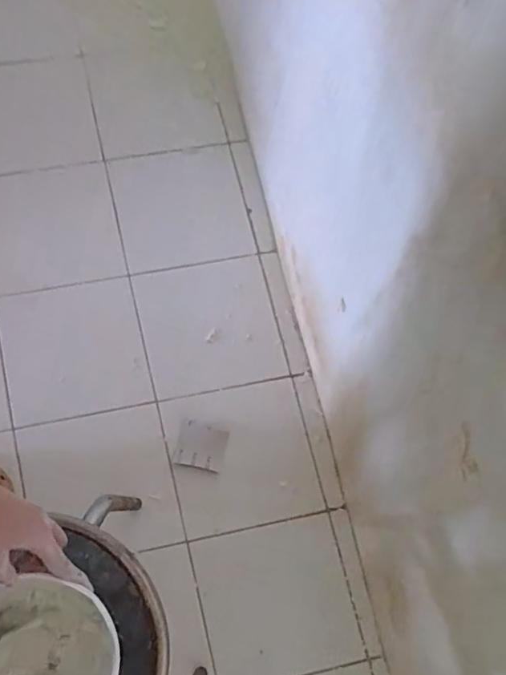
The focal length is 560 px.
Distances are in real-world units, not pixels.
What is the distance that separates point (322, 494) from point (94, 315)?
2.164 feet

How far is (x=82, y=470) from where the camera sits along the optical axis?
3.693 feet

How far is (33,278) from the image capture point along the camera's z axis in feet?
4.864

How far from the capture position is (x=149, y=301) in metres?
1.337

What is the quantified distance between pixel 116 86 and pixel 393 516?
133.5 centimetres

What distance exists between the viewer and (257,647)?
103.9 cm

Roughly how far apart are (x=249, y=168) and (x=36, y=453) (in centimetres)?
91.1

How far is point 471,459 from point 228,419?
595mm

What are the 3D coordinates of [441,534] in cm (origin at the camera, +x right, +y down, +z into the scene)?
(28.0, 29.8, 82.6)

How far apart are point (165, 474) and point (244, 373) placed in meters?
0.296

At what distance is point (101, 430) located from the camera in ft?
3.876

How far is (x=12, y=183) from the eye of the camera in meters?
1.492

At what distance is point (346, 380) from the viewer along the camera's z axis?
1157 millimetres

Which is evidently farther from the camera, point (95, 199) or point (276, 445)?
point (95, 199)

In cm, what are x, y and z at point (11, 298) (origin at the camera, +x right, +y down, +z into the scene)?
(-56.7, -8.3, 131.1)

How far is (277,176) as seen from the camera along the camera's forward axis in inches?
60.72

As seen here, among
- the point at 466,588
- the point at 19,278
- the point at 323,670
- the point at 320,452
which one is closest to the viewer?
the point at 466,588

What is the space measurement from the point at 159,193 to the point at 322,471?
81.2cm

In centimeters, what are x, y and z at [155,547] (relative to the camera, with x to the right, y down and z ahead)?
(-20.0, 43.3, 108.4)

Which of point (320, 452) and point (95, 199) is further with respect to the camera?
point (95, 199)

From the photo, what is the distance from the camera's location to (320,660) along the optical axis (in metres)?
1.054

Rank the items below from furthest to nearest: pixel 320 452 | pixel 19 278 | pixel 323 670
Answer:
1. pixel 19 278
2. pixel 320 452
3. pixel 323 670

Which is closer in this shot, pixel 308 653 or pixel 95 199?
pixel 308 653
